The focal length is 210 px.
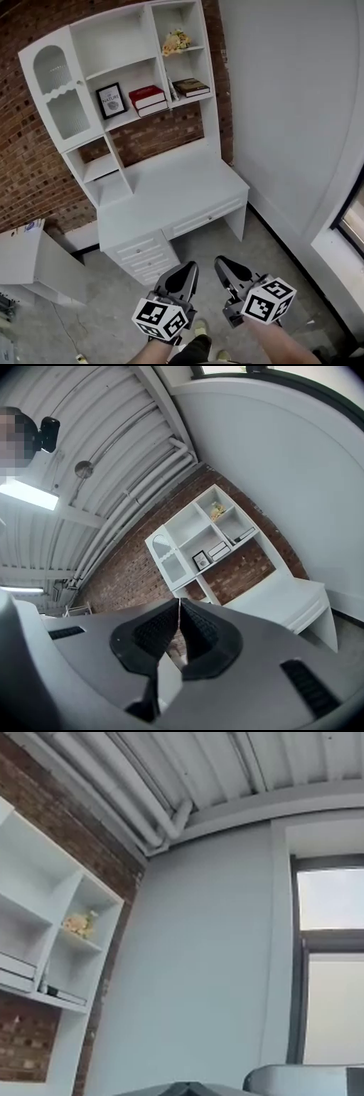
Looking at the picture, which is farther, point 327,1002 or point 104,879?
point 104,879

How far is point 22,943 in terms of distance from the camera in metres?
0.898

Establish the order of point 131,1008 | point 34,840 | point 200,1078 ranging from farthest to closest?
1. point 131,1008
2. point 34,840
3. point 200,1078

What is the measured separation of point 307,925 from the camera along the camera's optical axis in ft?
4.246

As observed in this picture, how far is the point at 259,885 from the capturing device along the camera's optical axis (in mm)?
1266

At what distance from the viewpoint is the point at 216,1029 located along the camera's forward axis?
35.13 inches

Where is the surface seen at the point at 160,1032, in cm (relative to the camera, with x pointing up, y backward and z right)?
(-61.6, -101.0, -11.6)

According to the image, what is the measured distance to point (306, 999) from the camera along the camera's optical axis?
0.974 meters

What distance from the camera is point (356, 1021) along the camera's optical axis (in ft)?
2.790

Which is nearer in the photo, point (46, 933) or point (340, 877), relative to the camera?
point (46, 933)

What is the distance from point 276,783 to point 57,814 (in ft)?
4.868

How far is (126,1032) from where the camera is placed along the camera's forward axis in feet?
3.631

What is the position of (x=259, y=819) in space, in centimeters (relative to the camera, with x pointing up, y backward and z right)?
(69.5, -152.6, 54.0)

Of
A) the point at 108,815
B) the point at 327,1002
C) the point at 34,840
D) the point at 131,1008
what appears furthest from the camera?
the point at 108,815

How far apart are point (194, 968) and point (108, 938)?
0.492m

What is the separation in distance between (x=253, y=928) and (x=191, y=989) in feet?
1.513

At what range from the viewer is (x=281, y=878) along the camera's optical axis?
1200 mm

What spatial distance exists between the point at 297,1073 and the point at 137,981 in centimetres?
128.0

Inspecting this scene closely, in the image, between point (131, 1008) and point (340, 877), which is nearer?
point (131, 1008)

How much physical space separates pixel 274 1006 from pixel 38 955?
1.034 meters

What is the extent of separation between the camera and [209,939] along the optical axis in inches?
47.52

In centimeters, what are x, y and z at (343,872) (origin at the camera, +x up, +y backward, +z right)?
(35.9, -140.0, 115.3)

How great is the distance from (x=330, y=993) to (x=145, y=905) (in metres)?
1.387
